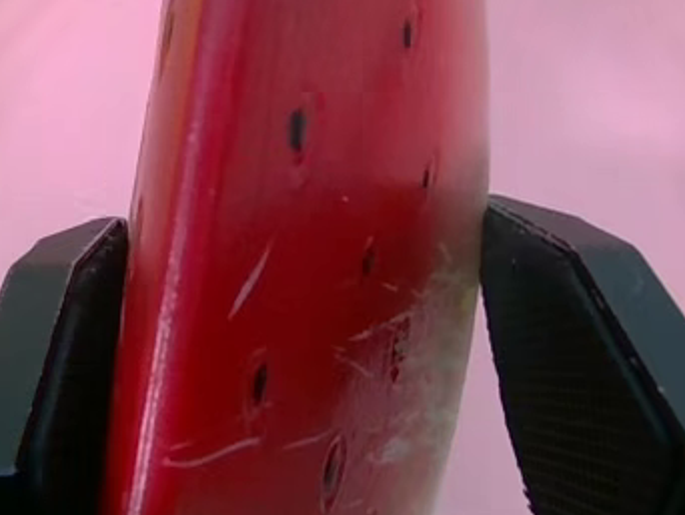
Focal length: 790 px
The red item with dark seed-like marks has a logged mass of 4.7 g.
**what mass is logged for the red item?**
The logged mass of the red item is 4.7 g.

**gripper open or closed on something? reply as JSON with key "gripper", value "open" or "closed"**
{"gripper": "closed"}

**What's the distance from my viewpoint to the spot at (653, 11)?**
16.2 cm

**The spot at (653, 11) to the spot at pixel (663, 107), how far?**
2.0 cm

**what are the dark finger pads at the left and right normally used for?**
gripping and holding objects

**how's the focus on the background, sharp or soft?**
soft, blurry

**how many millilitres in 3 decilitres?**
300 mL

